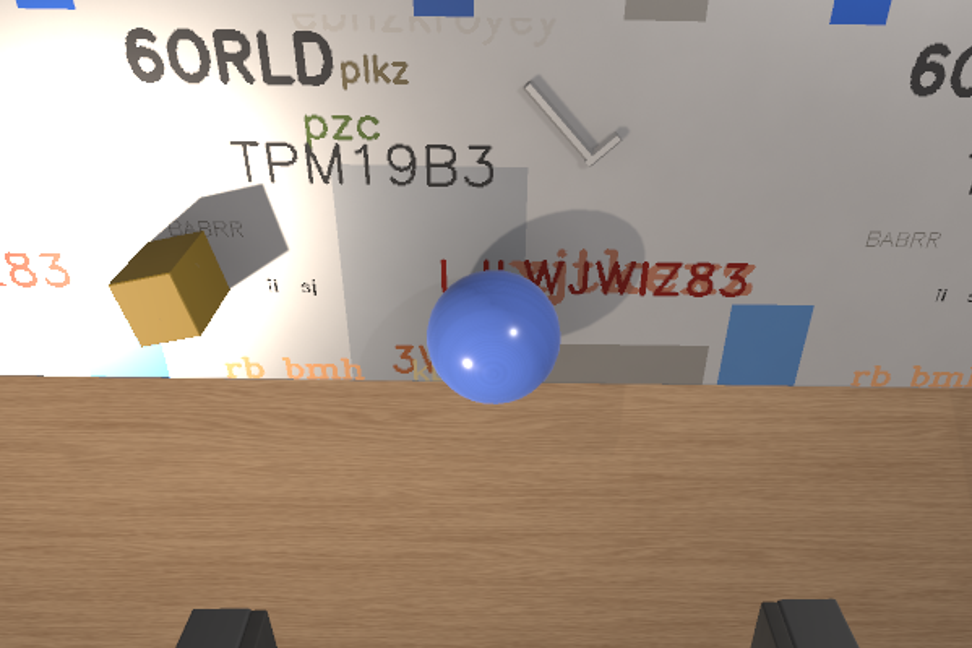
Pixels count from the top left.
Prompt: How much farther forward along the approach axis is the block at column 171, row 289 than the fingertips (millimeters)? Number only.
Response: 253

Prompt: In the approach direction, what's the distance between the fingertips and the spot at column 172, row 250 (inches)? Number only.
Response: 11.1

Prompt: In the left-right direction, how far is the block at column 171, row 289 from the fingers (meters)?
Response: left: 0.155

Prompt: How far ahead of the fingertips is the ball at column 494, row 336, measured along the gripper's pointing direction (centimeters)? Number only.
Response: 23.9

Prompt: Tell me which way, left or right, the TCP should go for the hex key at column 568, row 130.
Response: right

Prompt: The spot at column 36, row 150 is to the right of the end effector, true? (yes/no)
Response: No.

